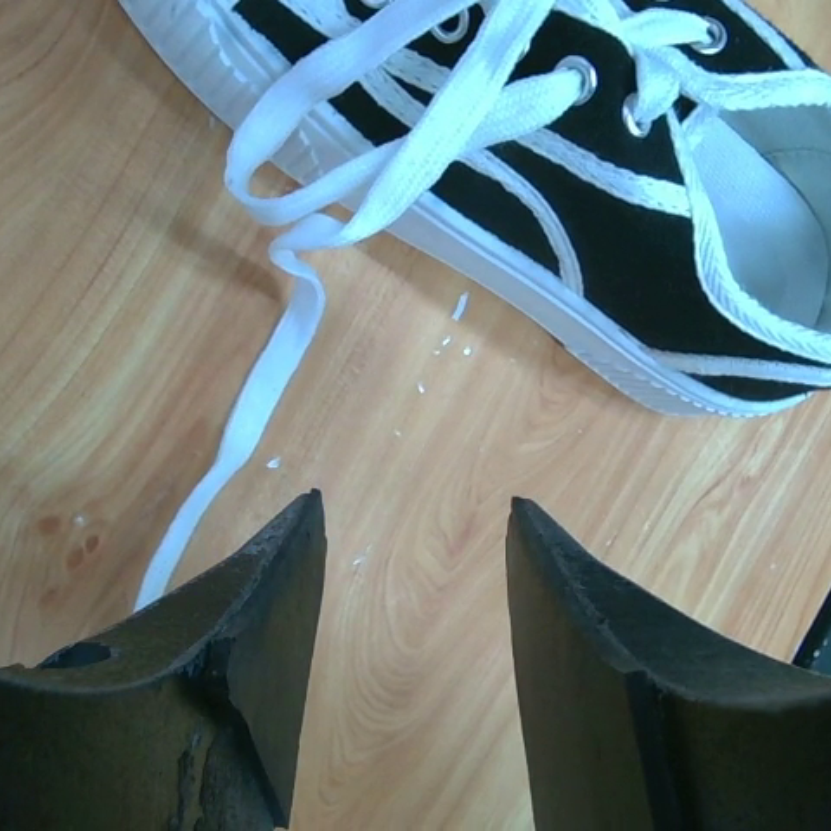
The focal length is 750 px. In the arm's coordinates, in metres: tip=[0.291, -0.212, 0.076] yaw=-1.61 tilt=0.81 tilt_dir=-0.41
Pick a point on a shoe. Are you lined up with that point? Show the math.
Shoe: pixel (610, 148)
Where the gripper would land, going straight down: (328, 448)
Error right in the image ≈ 0.040 m
Error up in the image ≈ 0.073 m
Image right, in the arm's axes = (cos(yaw), sin(yaw)) = (cos(-1.61), sin(-1.61)) = (-0.039, -0.999)
Image up, in the arm's axes = (-sin(yaw), cos(yaw)) = (0.999, -0.039)
Move = error right × image right + error up × image up = 0.040 × (-0.039, -0.999) + 0.073 × (0.999, -0.039) = (0.071, -0.043) m
Goal = tip + move = (0.291, -0.212) + (0.071, -0.043) = (0.362, -0.255) m
Length of the move = √(0.071² + (-0.043)²) = 0.083 m
Lined up (within 0.02 m)? 0.083 ≥ 0.02, so no
